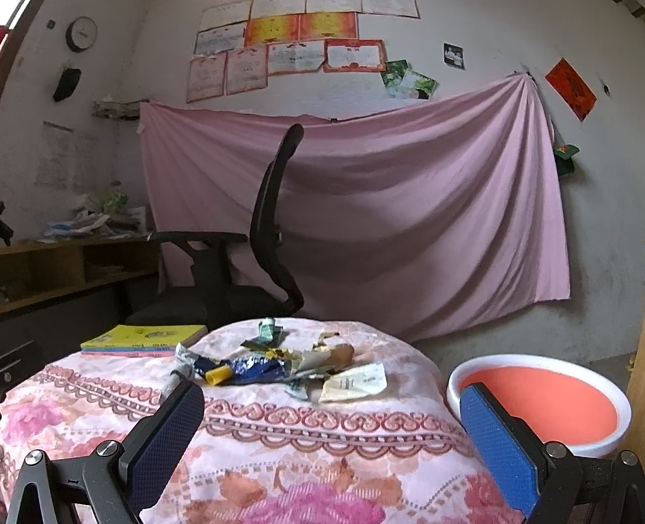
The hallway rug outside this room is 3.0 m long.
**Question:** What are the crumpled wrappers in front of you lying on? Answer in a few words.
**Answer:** On the floral-patterned cloth.

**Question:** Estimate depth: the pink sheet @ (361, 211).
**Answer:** 117.2 cm

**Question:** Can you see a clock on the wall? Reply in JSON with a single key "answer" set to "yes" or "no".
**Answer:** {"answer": "yes"}

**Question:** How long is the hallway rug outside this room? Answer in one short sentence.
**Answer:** The hallway rug is 3.0 m long.

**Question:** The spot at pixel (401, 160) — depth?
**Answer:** 115.7 cm

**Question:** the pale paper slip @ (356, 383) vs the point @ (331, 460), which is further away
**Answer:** The pale paper slip

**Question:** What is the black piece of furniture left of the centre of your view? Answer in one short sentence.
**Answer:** It is a black office chair with armrests.

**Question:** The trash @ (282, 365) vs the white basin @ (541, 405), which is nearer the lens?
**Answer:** The trash

